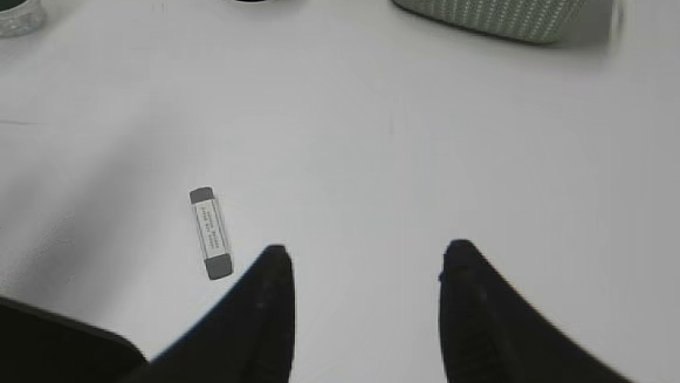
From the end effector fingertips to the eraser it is 0.27 m.
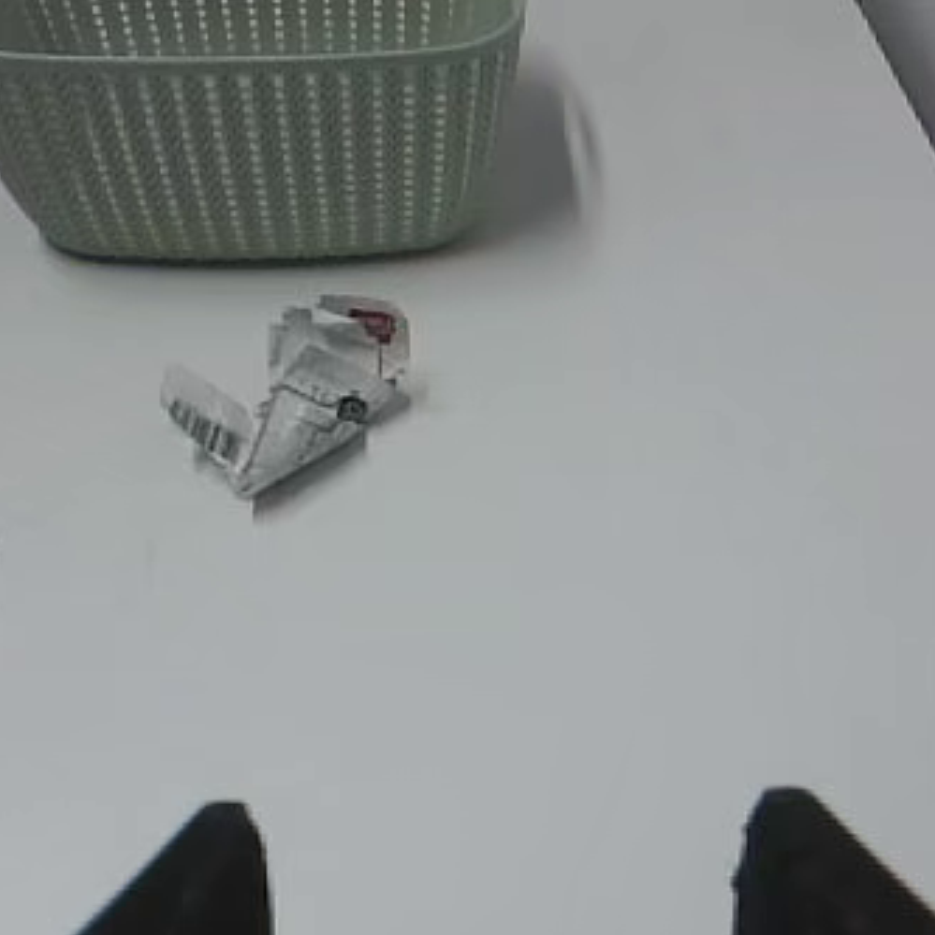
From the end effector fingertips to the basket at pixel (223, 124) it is 0.40 m.
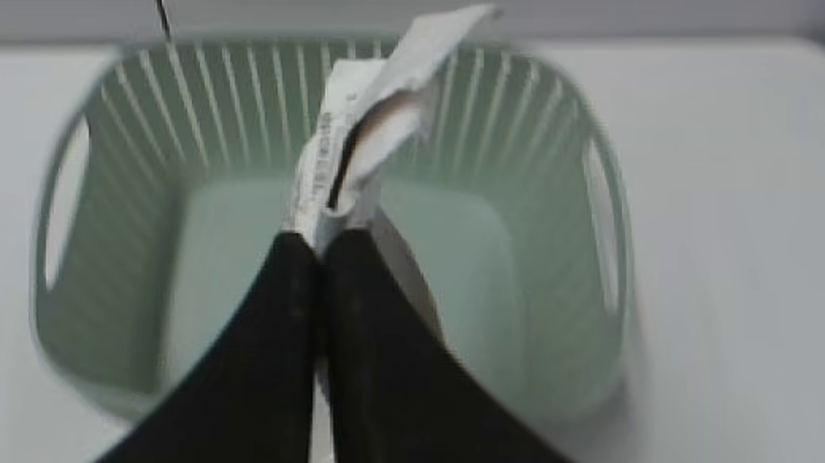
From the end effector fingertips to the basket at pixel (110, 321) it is 0.20 m.
